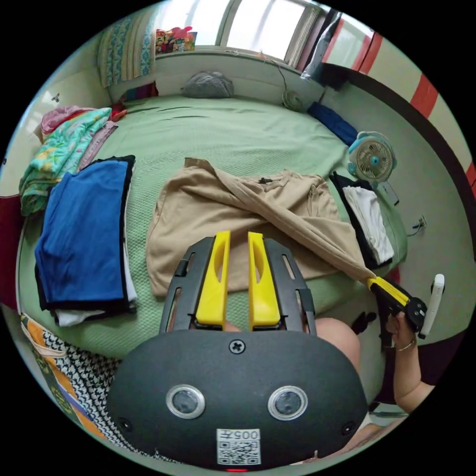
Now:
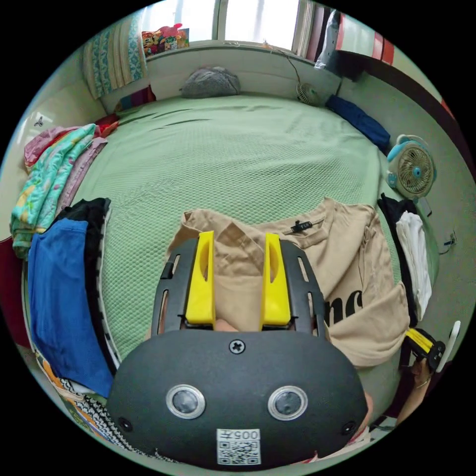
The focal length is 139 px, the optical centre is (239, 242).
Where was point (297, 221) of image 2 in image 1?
[263, 178]
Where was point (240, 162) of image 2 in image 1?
[228, 145]
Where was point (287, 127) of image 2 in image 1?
[265, 127]
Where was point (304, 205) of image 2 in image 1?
[268, 171]
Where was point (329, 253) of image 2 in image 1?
[283, 195]
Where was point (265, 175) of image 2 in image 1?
[243, 153]
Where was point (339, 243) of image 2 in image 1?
[290, 191]
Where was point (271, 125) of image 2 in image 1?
[253, 124]
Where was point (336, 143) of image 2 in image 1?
[305, 139]
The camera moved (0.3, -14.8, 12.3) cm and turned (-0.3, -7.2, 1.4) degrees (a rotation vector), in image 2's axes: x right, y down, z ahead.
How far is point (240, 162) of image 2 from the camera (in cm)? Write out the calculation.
In image 1: (228, 145)
Lens distortion: too large to triangulate
Depth ≈ 28.2 cm
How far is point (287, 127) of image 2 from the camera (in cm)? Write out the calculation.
In image 1: (265, 127)
Lens distortion: too large to triangulate
Depth ≈ 41.2 cm
